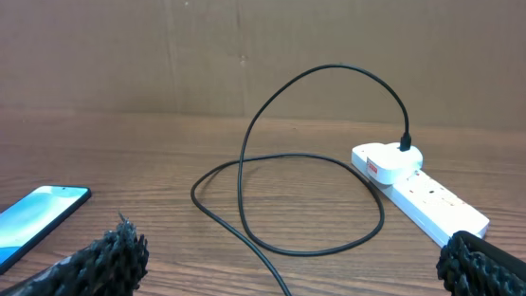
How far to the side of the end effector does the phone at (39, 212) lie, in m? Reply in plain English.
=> To line the gripper up with the phone at (39, 212), it needs to move 0.31 metres to the left.
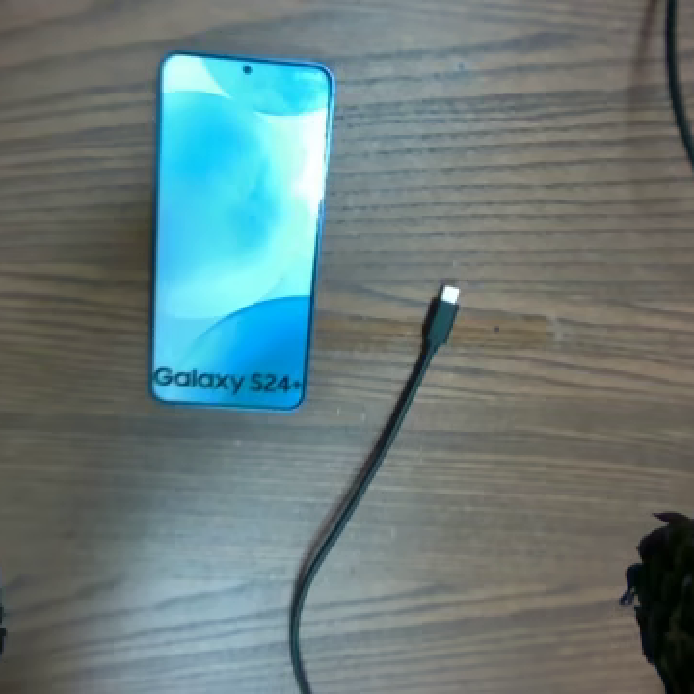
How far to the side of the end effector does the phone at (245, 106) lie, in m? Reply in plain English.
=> To line the gripper up with the phone at (245, 106), it needs to move 0.02 metres to the left.
